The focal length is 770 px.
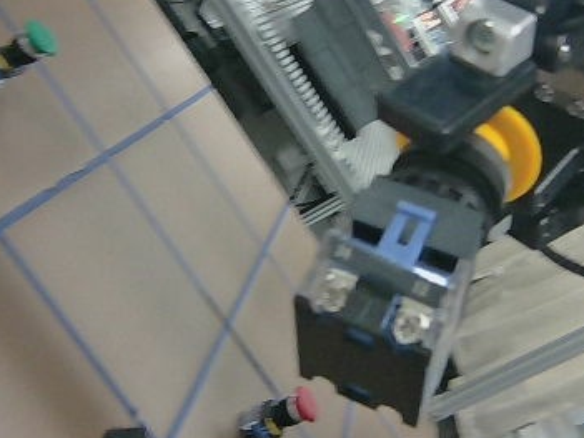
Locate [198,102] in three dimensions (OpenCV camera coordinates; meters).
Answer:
(-0.152, -0.190, 1.254)

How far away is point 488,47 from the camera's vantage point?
21.5cm

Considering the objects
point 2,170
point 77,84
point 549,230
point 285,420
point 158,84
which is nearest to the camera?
point 549,230

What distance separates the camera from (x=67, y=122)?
0.87m

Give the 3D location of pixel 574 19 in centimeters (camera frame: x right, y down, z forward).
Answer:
(8.2, -5.8, 21.8)

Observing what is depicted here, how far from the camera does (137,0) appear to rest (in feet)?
4.06

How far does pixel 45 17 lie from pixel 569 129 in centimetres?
82.4

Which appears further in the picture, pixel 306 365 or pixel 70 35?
pixel 70 35

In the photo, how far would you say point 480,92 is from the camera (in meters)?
0.22

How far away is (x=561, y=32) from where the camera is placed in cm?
21.7

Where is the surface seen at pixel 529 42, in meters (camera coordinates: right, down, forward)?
(0.068, -0.051, 0.217)

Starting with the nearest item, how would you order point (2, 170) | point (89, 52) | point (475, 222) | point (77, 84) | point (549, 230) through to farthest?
point (475, 222)
point (549, 230)
point (2, 170)
point (77, 84)
point (89, 52)

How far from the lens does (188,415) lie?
2.600 ft

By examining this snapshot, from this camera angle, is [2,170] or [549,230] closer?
[549,230]

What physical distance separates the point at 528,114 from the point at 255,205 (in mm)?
995

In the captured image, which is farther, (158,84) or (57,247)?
(158,84)

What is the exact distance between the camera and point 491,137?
240 mm

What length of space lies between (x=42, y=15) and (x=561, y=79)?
0.83 m

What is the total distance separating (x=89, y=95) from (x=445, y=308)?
0.80m

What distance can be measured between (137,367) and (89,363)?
64mm

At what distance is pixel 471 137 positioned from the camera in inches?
9.34

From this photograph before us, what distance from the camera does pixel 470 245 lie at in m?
0.22

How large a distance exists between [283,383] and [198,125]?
0.43 meters
